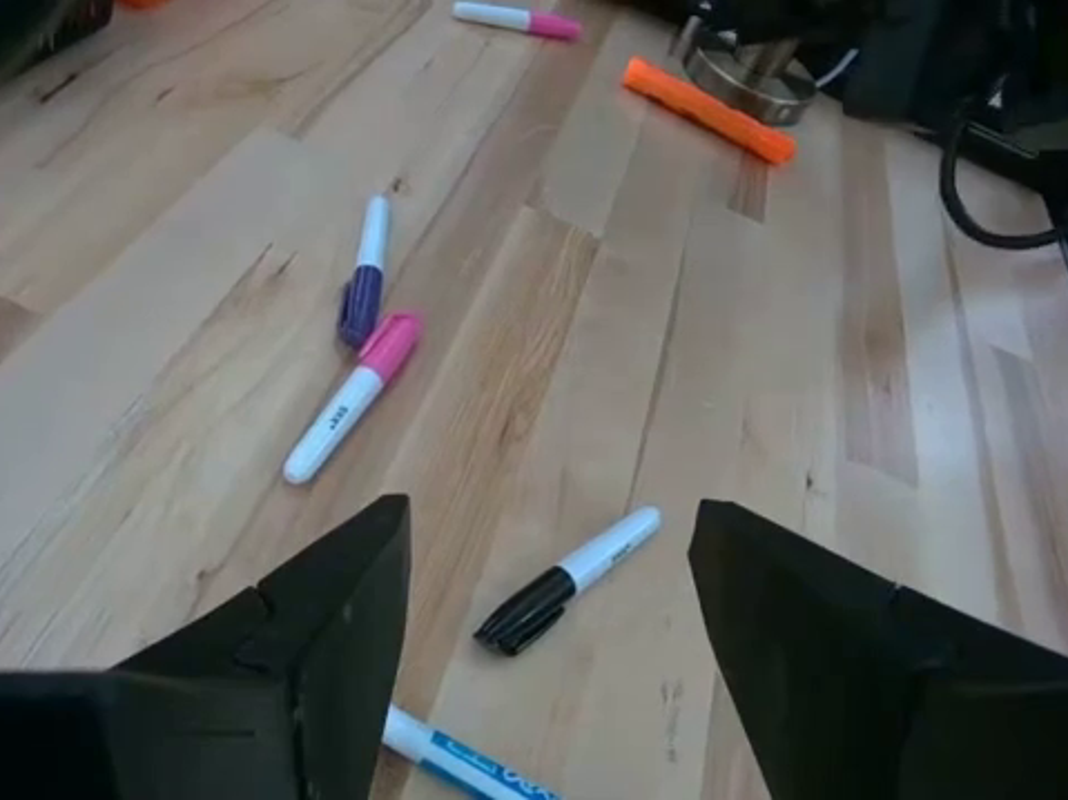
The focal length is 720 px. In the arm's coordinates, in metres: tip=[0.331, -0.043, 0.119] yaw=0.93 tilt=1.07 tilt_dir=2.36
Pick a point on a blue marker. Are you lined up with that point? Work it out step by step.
Blue marker: at (364, 288)
Where the gripper would land if lowered vertically: (420, 748)
Error right in the image ≈ -0.036 m
Error up in the image ≈ 0.168 m
Image right, in the arm's axes = (cos(yaw), sin(yaw)) = (cos(0.93), sin(0.93)) = (0.598, 0.802)
Image up, in the arm's axes = (-sin(yaw), cos(yaw)) = (-0.802, 0.598)
Move = error right × image right + error up × image up = -0.036 × (0.598, 0.802) + 0.168 × (-0.802, 0.598) = (-0.156, 0.072) m
Target = tip + move = (0.331, -0.043) + (-0.156, 0.072) = (0.175, 0.029) m
Length of the move = √((-0.156)² + 0.072²) = 0.172 m
Lined up (within 0.02 m)? 0.172 ≥ 0.02, so no
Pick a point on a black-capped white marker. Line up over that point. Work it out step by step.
Black-capped white marker: at (534, 609)
Where the gripper would land if lowered vertically: (420, 748)
Error right in the image ≈ 0.034 m
Error up in the image ≈ 0.044 m
Image right, in the arm's axes = (cos(yaw), sin(yaw)) = (cos(0.93), sin(0.93)) = (0.598, 0.802)
Image up, in the arm's axes = (-sin(yaw), cos(yaw)) = (-0.802, 0.598)
Move = error right × image right + error up × image up = 0.034 × (0.598, 0.802) + 0.044 × (-0.802, 0.598) = (-0.015, 0.054) m
Target = tip + move = (0.331, -0.043) + (-0.015, 0.054) = (0.316, 0.011) m
Length of the move = √((-0.015)² + 0.054²) = 0.056 m
Lined up already (within 0.02 m)? 0.056 ≥ 0.02, so no
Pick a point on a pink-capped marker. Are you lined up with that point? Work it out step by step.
Pink-capped marker: at (389, 346)
Where the gripper would land if lowered vertically: (420, 748)
Error right in the image ≈ -0.023 m
Error up in the image ≈ 0.138 m
Image right, in the arm's axes = (cos(yaw), sin(yaw)) = (cos(0.93), sin(0.93)) = (0.598, 0.802)
Image up, in the arm's axes = (-sin(yaw), cos(yaw)) = (-0.802, 0.598)
Move = error right × image right + error up × image up = -0.023 × (0.598, 0.802) + 0.138 × (-0.802, 0.598) = (-0.124, 0.064) m
Target = tip + move = (0.331, -0.043) + (-0.124, 0.064) = (0.207, 0.021) m
Length of the move = √((-0.124)² + 0.064²) = 0.140 m
Lined up (within 0.02 m)? 0.140 ≥ 0.02, so no
